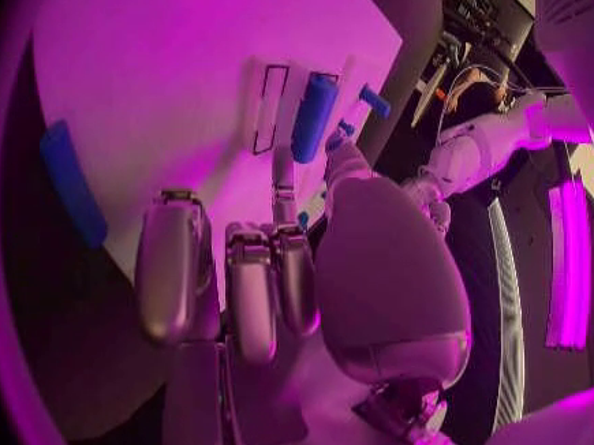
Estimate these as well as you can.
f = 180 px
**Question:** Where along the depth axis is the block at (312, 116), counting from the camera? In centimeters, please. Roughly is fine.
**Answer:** around 14 cm

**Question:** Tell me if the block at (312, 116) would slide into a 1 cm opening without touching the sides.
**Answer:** no

